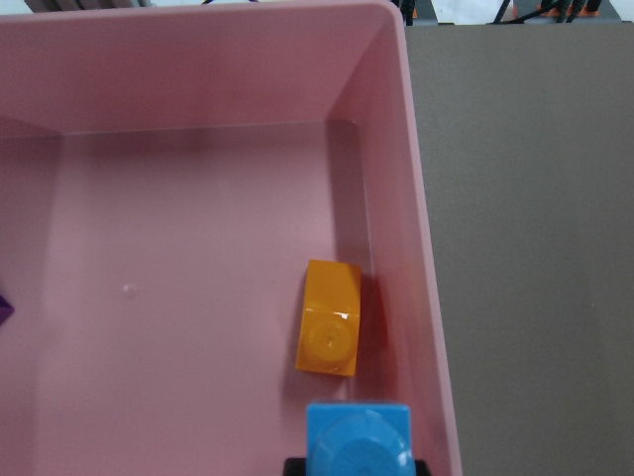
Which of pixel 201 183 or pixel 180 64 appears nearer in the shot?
pixel 180 64

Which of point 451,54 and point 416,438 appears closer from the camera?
point 416,438

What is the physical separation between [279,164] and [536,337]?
0.197m

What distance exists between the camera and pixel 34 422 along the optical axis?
10.35 inches

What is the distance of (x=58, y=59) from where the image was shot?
0.803ft

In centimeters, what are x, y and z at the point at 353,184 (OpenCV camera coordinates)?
(2.3, -3.4, 30.5)

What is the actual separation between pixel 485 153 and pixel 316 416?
24.2 centimetres

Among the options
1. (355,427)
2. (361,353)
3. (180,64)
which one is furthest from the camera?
(361,353)

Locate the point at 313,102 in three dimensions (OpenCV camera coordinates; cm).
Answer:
(-0.3, -8.7, 29.8)

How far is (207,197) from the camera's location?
301mm

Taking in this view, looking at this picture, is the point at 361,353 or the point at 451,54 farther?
the point at 451,54

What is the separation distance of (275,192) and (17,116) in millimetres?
171

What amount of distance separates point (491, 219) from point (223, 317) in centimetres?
18.4

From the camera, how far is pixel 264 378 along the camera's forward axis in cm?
27.1

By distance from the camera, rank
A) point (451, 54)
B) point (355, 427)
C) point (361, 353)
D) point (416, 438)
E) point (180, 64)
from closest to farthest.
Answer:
point (355, 427)
point (416, 438)
point (180, 64)
point (361, 353)
point (451, 54)

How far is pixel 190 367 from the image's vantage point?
0.273 meters

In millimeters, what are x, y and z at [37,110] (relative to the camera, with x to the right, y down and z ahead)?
(-177, -79, 287)

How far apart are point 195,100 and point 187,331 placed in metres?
0.143

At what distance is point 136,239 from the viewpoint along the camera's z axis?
0.293 metres

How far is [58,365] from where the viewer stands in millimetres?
272

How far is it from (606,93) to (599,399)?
0.212 metres

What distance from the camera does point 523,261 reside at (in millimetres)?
295

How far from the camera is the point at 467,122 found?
0.321 metres
